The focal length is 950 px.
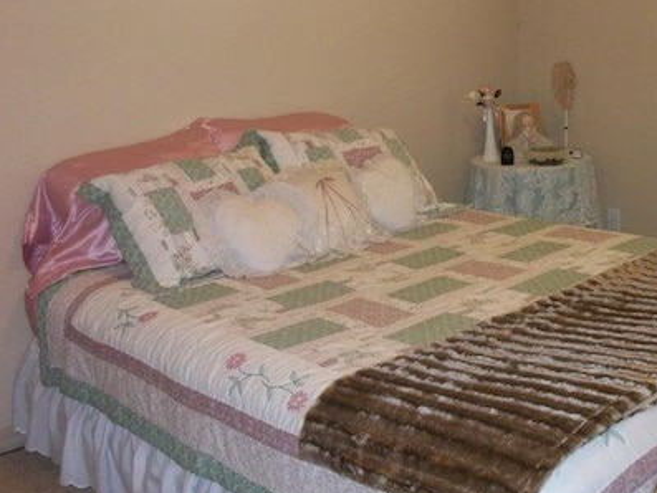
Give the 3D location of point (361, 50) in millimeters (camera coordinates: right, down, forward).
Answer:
(139, -813, 3971)

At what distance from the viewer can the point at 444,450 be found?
176 cm

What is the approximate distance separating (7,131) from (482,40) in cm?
229

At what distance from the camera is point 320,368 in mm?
2152

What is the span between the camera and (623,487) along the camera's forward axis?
1.71m

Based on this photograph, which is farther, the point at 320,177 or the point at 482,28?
the point at 482,28

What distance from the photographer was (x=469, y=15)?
4.37m

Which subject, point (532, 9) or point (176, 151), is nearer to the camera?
point (176, 151)

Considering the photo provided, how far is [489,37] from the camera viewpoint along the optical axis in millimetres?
4477

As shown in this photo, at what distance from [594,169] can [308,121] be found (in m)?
1.54

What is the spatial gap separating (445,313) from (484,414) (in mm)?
647

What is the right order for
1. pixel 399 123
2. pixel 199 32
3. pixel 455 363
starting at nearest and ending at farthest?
pixel 455 363 → pixel 199 32 → pixel 399 123

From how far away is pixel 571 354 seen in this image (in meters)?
2.10

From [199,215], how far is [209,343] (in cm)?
66

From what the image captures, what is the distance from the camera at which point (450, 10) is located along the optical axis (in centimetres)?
428

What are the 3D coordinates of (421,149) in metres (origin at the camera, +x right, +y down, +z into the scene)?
(0.42, -0.44, 4.29)

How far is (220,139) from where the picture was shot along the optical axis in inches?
134

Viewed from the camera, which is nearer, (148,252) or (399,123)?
(148,252)

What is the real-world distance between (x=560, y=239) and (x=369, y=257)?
25.2 inches

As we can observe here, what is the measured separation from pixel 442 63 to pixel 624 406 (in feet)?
8.98

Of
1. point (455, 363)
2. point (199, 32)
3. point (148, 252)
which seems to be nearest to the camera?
point (455, 363)

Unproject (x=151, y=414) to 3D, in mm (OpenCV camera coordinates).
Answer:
(-460, 438, 2503)

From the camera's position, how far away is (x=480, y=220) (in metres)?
3.43
